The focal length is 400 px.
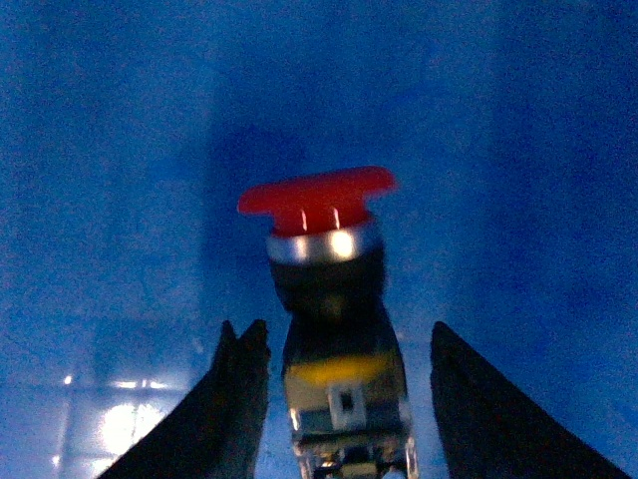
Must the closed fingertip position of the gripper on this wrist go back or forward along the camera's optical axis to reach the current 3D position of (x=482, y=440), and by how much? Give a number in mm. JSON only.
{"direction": "back", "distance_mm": 27}

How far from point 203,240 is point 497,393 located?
4.01 inches

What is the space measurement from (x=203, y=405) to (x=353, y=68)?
122 millimetres

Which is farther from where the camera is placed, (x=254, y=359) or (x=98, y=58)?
(x=98, y=58)

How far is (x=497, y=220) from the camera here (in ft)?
0.483

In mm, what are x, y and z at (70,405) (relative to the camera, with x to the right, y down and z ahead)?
(-82, 53, 129)

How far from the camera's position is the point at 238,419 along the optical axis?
0.231ft

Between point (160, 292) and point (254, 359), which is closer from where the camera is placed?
point (254, 359)

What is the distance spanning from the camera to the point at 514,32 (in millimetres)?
150

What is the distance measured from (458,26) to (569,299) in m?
0.111

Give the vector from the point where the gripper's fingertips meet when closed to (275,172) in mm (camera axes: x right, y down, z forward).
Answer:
(-23, -48, 40)

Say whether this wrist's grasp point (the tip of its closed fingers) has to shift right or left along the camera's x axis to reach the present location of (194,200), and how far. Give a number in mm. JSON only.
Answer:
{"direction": "left", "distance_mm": 51}

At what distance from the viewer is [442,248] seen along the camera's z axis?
0.474ft

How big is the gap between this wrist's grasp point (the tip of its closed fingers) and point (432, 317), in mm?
55

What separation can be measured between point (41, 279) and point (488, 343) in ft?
0.518

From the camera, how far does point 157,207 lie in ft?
0.448

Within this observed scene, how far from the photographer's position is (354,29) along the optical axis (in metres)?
0.144

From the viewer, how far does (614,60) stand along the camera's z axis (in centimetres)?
15.3

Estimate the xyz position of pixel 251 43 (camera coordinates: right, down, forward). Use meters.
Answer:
(-0.024, -0.072, 0.141)

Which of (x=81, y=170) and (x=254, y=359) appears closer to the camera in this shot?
(x=254, y=359)

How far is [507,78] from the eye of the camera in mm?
149

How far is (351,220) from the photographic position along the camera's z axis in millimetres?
96

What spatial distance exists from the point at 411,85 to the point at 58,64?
0.404 feet

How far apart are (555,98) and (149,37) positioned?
15.2 cm

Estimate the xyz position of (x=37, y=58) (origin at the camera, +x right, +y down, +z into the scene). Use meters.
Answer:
(-0.095, -0.063, 0.133)
